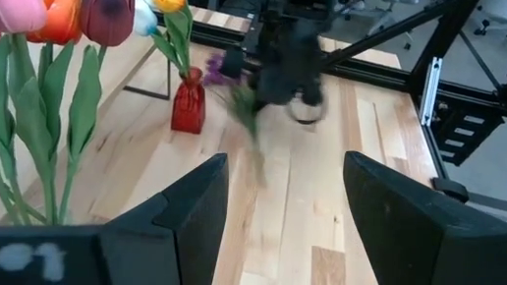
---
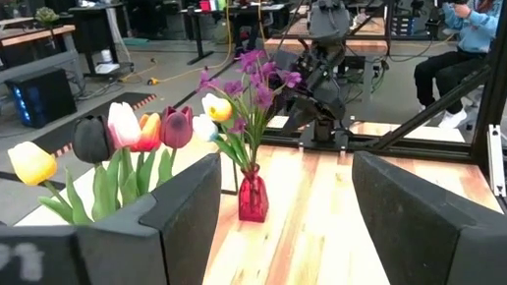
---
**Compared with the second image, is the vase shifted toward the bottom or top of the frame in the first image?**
Top

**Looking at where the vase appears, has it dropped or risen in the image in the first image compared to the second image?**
Risen

